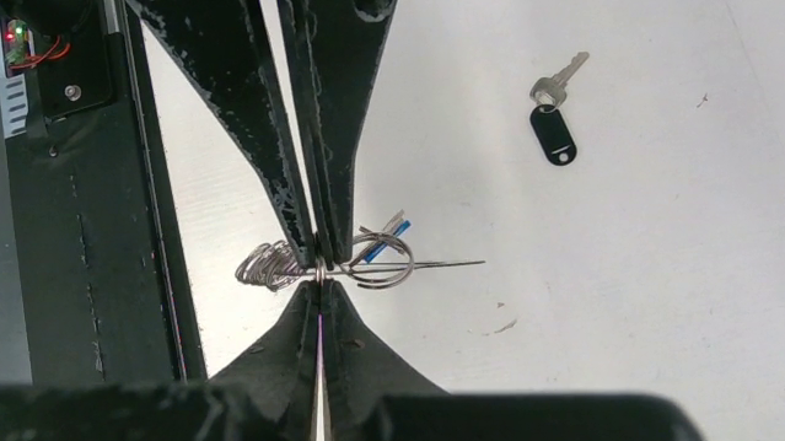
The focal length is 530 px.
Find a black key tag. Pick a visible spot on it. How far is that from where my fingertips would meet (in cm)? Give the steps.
Where the fingertips would meet: at (320, 291), depth ≈ 14.9 cm
Black key tag: at (547, 119), depth ≈ 39.0 cm
Ahead = object depth - fingertip depth = 39.0 - 14.9 = 24.1 cm
Right of the fingertips ≈ 16.5 cm
Down from the fingertips ≈ -9.8 cm
Total distance = √(ahead² + right² + down²) = √(24.1² + 16.5² + (-9.8)²) = 30.8 cm
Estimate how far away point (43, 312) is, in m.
0.453
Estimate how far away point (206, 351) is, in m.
0.423
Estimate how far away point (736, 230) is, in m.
0.362
